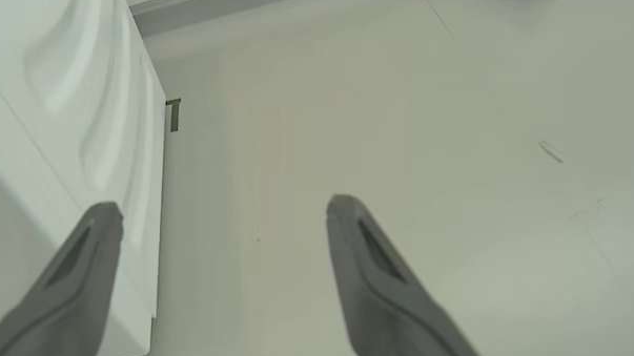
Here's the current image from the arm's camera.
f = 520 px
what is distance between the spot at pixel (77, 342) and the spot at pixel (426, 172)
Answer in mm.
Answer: around 588 millimetres
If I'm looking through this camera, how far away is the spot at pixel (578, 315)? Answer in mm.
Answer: around 511 millimetres
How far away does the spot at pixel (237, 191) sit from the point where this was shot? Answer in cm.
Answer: around 65.9 centimetres
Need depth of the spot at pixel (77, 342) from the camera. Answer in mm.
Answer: around 81 millimetres
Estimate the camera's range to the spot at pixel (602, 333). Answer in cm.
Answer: around 49.7 centimetres
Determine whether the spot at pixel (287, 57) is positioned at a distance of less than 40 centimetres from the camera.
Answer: no
